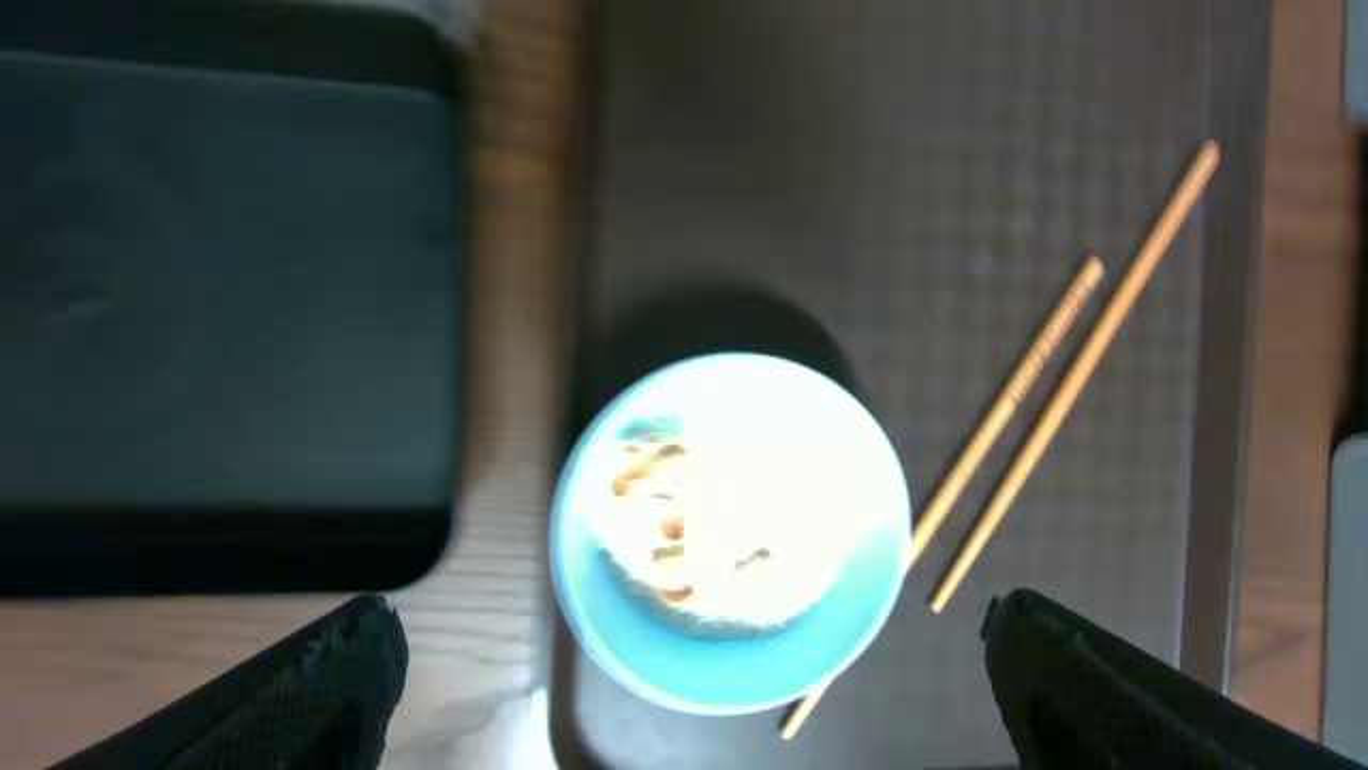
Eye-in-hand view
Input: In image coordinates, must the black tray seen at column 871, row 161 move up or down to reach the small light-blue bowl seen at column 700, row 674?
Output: Down
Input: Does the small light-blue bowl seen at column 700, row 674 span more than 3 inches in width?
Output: Yes
